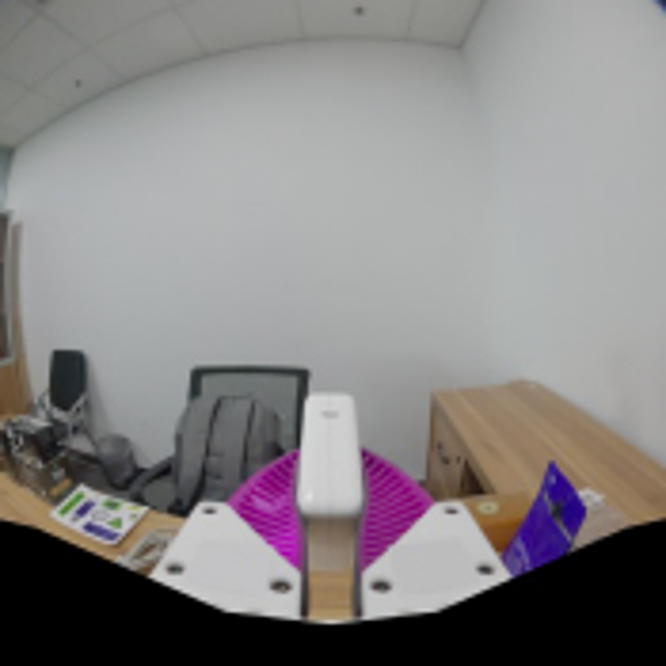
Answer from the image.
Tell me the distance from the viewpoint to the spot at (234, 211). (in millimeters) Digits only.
1467

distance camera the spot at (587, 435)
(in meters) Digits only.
0.662

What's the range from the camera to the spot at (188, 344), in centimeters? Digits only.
155.8

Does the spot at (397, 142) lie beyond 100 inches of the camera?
no

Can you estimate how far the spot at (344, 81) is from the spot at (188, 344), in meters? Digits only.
1.579

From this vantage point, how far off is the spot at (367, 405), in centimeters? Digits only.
157.7

